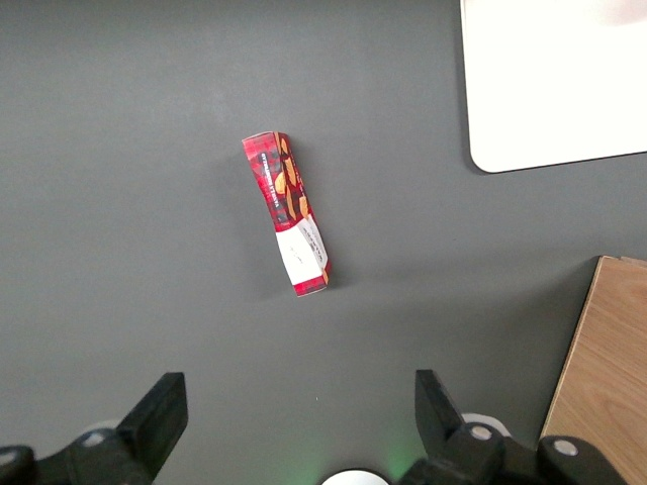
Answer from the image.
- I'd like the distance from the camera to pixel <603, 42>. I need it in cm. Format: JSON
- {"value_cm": 53}
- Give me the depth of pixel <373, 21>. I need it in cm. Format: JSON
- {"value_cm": 53}
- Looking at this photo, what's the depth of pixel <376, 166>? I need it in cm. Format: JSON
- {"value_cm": 58}
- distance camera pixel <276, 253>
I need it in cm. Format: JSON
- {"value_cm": 61}
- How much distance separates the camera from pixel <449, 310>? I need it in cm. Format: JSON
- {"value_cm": 62}
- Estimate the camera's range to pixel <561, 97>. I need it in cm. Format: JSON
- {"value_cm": 55}
